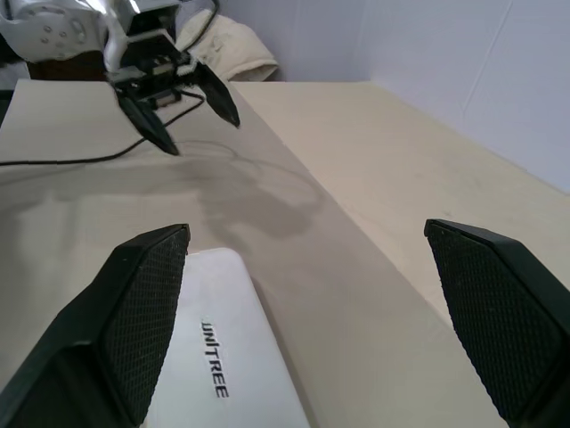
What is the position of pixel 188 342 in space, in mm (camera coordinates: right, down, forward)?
(-68, 96, 258)

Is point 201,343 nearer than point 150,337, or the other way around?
point 150,337

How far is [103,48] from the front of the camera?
0.332 metres

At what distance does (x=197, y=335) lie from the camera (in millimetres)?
263

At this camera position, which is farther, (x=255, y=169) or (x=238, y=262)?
(x=255, y=169)

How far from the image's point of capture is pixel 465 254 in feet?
0.268

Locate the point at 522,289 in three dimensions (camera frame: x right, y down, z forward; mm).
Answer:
(45, 14, 64)

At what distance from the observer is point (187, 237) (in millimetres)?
105

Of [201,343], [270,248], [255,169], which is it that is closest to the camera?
[201,343]

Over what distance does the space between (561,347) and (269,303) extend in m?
0.273

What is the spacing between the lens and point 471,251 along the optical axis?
0.079 meters

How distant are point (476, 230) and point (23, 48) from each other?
0.412m

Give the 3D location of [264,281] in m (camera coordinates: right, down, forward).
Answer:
(-0.015, 0.066, 0.339)

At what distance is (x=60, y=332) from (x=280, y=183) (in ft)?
1.489

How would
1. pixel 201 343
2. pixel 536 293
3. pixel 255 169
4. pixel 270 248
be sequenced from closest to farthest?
pixel 536 293 → pixel 201 343 → pixel 270 248 → pixel 255 169

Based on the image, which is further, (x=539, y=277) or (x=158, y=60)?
(x=158, y=60)

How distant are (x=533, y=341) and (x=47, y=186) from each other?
48.3 centimetres

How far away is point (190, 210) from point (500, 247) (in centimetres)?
38.2

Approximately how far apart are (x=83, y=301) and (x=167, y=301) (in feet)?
0.078

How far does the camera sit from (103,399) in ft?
0.197

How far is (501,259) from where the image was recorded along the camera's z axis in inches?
2.77

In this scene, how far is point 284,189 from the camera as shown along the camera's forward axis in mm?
493

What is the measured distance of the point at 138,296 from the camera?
0.221 ft
